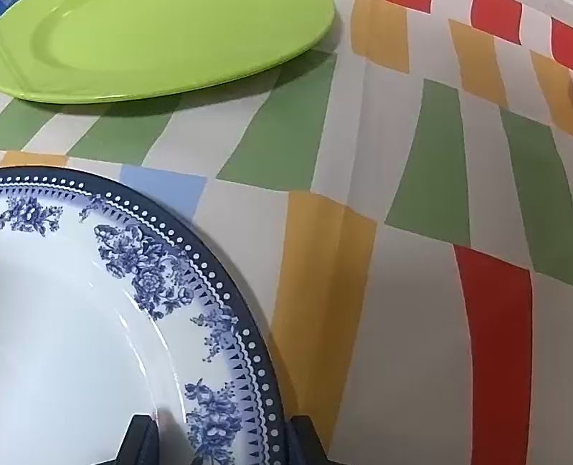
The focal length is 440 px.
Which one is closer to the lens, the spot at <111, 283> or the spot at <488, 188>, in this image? spot at <111, 283>
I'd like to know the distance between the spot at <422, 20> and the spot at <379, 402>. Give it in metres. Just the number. 0.274
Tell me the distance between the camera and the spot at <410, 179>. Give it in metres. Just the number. 0.186
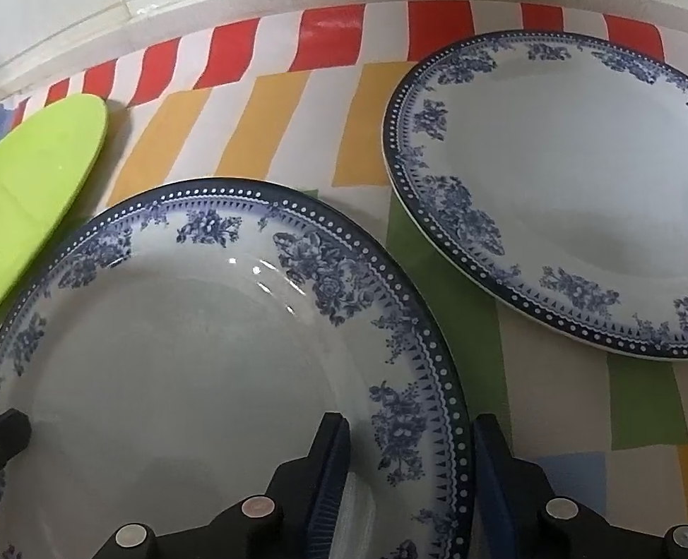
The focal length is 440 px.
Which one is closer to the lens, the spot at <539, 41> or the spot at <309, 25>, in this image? spot at <539, 41>
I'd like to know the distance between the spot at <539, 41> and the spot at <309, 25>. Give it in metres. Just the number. 0.151
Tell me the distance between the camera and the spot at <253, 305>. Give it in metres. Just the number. 0.154
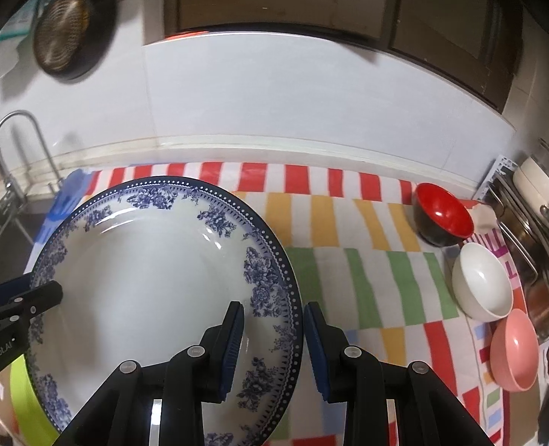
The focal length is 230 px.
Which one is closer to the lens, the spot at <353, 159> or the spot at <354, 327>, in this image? spot at <354, 327>
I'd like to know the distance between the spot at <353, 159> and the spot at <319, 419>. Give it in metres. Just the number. 0.398
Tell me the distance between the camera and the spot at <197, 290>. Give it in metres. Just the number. 0.136
